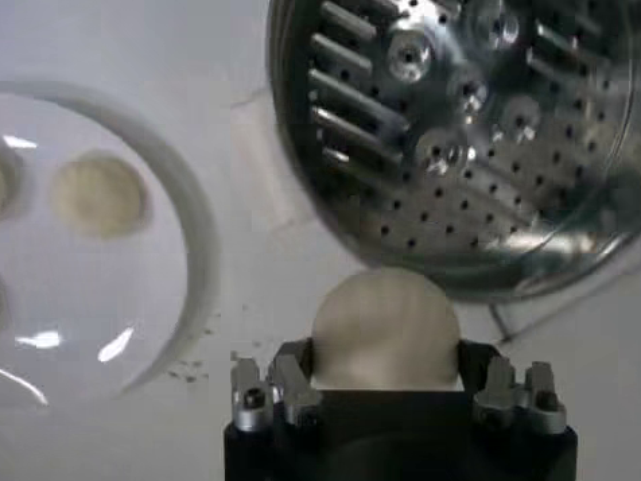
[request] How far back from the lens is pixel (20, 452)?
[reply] In camera coordinates, pixel (20, 452) has a depth of 52.8 cm.
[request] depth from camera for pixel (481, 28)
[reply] Seen from the camera, pixel (481, 28) lies at a depth of 33.1 cm.
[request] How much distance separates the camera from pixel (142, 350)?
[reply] Pixel (142, 350) lies at roughly 49.6 cm from the camera.
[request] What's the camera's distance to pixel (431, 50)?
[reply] The camera depth at pixel (431, 50) is 33.4 cm.
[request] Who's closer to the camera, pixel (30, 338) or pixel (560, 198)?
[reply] Out of pixel (30, 338) and pixel (560, 198), closest to the camera is pixel (560, 198).
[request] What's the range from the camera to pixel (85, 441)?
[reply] Pixel (85, 441) has a depth from the camera of 53.1 cm.
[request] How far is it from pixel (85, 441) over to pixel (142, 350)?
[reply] The estimated distance from pixel (142, 350) to pixel (85, 441) is 13.9 cm.
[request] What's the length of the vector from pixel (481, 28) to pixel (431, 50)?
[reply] Going straight from pixel (481, 28) to pixel (431, 50) covers 4.2 cm.
